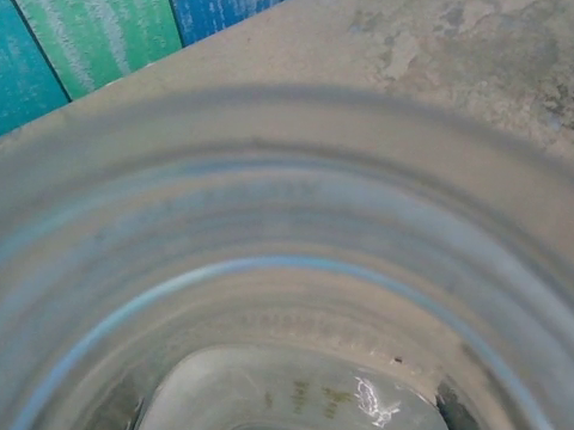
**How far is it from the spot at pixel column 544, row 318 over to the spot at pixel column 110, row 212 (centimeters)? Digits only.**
23

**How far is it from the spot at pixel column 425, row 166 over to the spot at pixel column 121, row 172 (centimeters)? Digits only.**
18

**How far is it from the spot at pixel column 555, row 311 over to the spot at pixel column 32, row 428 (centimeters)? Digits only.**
24

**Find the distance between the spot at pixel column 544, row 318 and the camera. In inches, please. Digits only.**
9

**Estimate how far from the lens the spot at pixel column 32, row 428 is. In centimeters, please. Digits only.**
20

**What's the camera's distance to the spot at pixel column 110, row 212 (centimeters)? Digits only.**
26

